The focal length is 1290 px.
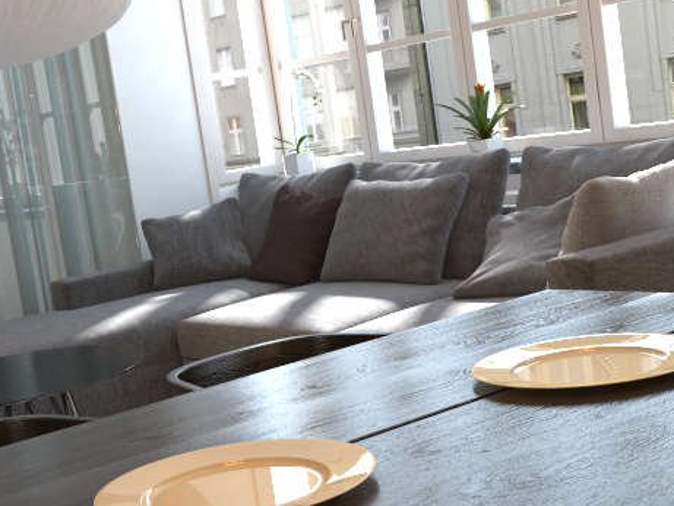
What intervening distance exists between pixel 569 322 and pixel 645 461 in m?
0.91

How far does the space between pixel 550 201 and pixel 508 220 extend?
156mm

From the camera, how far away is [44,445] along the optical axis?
6.54ft

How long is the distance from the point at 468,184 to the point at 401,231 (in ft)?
0.99

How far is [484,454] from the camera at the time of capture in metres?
1.63

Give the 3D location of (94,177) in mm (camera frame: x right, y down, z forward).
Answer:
(-1154, -359, 6084)

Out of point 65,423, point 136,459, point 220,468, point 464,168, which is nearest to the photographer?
point 220,468

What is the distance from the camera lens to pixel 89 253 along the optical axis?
6.07 m

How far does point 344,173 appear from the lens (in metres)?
5.53

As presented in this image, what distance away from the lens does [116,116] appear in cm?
616

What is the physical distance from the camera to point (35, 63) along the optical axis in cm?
590

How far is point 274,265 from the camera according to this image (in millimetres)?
5446

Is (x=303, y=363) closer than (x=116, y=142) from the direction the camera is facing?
Yes

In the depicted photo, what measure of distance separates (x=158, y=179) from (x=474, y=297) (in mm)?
2445

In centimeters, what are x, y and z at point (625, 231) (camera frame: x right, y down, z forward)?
(79, -6, 368)

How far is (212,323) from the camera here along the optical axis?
4.82 metres

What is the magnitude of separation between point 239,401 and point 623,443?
2.39 feet

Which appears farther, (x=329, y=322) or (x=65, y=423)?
(x=329, y=322)

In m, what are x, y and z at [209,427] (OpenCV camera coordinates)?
(-0.19, 0.27, 1.97)

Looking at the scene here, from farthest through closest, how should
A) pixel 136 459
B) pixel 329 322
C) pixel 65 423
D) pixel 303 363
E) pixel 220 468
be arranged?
pixel 329 322 > pixel 303 363 > pixel 65 423 > pixel 136 459 > pixel 220 468

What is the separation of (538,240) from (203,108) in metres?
2.62

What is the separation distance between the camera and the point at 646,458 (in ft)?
5.02

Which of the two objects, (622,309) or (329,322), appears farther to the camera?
(329,322)
